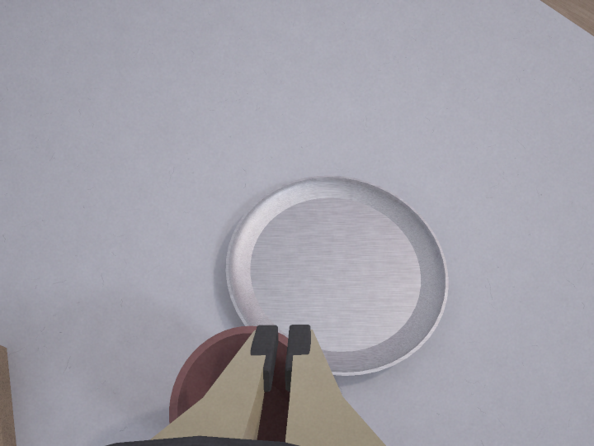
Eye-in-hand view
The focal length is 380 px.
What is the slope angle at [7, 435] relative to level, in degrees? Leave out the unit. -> 90
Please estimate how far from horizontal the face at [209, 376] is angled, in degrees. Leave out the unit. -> 85
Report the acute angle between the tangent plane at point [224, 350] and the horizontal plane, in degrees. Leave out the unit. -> 86
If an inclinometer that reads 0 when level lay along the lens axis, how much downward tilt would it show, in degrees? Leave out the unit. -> 56
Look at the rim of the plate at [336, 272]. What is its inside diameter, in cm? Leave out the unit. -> 14.2
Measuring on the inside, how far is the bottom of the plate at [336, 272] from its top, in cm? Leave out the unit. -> 0.8
